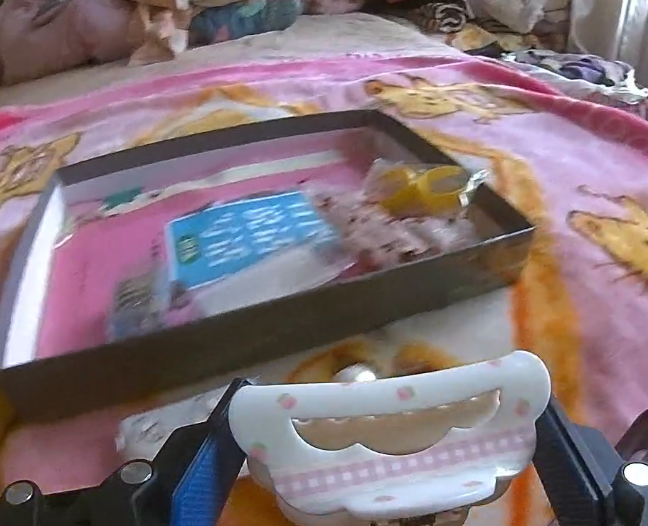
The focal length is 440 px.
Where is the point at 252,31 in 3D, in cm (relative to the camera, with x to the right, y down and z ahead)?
(-21.6, -63.5, 108.2)

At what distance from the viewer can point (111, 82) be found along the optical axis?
0.80m

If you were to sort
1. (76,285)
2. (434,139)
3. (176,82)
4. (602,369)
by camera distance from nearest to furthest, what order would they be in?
(602,369) < (76,285) < (434,139) < (176,82)

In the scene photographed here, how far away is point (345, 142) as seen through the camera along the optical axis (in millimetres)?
399

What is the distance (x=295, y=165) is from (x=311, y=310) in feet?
0.68

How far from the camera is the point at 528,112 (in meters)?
0.51

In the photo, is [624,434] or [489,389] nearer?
[489,389]

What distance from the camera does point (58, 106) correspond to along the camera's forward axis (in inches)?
23.60

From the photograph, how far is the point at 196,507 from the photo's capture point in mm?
76

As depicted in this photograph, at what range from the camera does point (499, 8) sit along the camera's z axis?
4.605ft

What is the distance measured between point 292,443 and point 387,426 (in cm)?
2.1

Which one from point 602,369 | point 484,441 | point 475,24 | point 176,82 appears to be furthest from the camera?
point 475,24

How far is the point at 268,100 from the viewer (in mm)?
539

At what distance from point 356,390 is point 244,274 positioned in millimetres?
145

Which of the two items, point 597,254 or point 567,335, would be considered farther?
point 597,254

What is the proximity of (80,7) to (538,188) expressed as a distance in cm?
125.3

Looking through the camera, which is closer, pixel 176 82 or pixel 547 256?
pixel 547 256

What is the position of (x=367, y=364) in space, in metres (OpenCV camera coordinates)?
(0.020, 0.048, 0.205)

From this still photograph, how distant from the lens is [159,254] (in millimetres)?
279

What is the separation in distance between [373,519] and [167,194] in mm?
318

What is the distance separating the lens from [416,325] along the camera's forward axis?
0.22 meters

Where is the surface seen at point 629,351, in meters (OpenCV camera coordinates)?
(0.166, 0.049, 0.194)

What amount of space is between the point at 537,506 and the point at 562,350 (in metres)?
0.09
